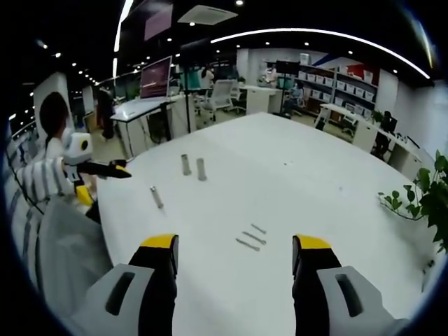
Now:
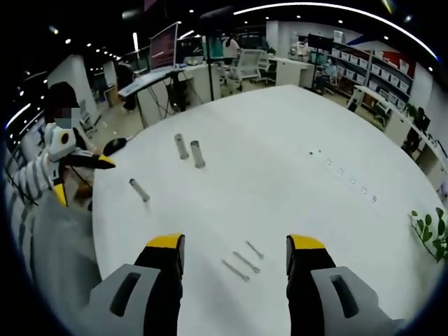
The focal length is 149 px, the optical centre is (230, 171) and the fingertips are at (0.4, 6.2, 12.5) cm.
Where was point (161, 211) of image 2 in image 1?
[177, 215]
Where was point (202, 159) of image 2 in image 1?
[204, 174]
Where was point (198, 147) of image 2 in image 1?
[202, 163]
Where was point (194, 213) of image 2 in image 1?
[206, 212]
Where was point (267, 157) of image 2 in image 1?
[254, 169]
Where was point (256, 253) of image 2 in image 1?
[260, 231]
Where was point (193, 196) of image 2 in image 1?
[202, 200]
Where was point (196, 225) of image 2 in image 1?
[209, 219]
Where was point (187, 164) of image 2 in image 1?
[191, 178]
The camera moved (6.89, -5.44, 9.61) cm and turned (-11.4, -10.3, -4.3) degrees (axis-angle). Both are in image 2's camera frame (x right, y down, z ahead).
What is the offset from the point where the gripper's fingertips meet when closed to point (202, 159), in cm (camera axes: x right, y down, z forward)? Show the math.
Same point in image 1: (204, 174)
Lens distortion: small
Corrected for the turn = (204, 174) rotated by (11.4, 10.3, 4.3) degrees = (232, 143)
Shift in x = 232 − 202 = 30 px
Pixels from centre = 232 − 230 = 2 px
Depth = (focal length × move right − pixels from centre × move ahead) ÷ shift = (149 × 6.89 − 2 × 9.61) ÷ 30 = (1026.61 − 19.22) ÷ 30 = 1007.39 ÷ 30 = 33.6 cm
Right of the camera ≈ -6.5 cm
Down from the camera ≈ -2.7 cm
From the fingertips = (right, down, depth) − fingertips = (-6.5, -2.7, 33.6) − (0.4, 6.2, 12.5) = (-6.9, -8.9, 21.1) cm
Between the fingers? no
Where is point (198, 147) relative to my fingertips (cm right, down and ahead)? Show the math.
Same point in image 1: (202, 163)
Lens distortion: small
Corrected for the turn = (202, 163) rotated by (11.4, 10.3, 4.3) degrees = (231, 132)
Shift in x = 231 − 198 = 33 px
Pixels from centre = 231 − 230 = 1 px
Depth = (focal length × move right − pixels from centre × move ahead) ÷ shift = (149 × 6.89 − 1 × 9.61) ÷ 33 = (1026.61 − 9.61) ÷ 33 = 1017 ÷ 33 = 30.8 cm
Right of the camera ≈ -6.9 cm
Down from the camera ≈ -5.2 cm
From the fingertips = (right, down, depth) − fingertips = (-6.9, -5.2, 30.8) − (0.4, 6.2, 12.5) = (-7.3, -11.4, 18.3) cm
Between the fingers? no
